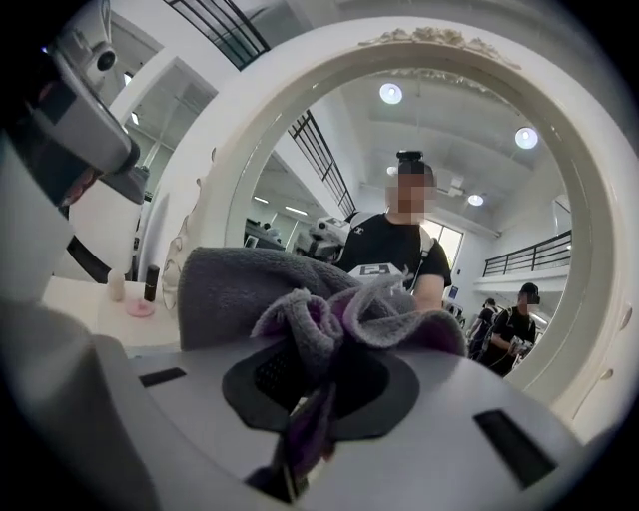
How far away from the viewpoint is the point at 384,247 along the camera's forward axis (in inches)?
20.58

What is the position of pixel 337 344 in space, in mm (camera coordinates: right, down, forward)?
(9, 54, 82)

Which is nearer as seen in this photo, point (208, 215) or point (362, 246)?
point (208, 215)

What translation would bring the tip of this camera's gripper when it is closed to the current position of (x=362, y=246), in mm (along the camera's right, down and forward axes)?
(160, -85, 449)

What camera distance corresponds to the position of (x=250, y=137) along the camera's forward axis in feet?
0.609

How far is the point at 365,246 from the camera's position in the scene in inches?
21.72

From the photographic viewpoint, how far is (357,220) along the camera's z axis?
61.7 cm

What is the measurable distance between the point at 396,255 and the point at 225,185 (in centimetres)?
51.5

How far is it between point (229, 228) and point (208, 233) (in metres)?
0.031

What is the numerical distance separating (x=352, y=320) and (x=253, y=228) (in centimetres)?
83.8

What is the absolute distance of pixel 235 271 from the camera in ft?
0.308

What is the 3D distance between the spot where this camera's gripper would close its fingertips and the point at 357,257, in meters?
0.467

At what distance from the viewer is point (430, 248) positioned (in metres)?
0.469

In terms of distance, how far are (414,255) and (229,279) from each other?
541 mm

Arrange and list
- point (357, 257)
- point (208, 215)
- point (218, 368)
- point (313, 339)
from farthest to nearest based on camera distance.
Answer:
point (357, 257) → point (208, 215) → point (313, 339) → point (218, 368)

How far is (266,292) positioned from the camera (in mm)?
99

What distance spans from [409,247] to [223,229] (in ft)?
1.760

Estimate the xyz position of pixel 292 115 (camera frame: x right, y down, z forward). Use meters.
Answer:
(-0.055, -0.254, 0.215)

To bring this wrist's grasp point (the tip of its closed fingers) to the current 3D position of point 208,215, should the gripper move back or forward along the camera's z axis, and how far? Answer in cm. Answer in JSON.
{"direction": "forward", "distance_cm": 5.5}

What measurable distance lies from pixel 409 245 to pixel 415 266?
8.0 cm

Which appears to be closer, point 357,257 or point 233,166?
point 233,166

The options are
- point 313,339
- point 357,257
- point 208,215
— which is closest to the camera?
point 313,339

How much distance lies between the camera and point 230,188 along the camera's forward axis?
18.5cm

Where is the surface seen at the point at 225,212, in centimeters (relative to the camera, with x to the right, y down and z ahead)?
(-13.2, -5.8, 18.2)

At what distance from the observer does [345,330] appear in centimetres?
8.7

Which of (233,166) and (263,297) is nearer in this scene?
(263,297)

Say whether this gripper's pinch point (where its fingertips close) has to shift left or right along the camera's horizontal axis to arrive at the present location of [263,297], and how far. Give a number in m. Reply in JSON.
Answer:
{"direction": "left", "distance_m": 0.034}
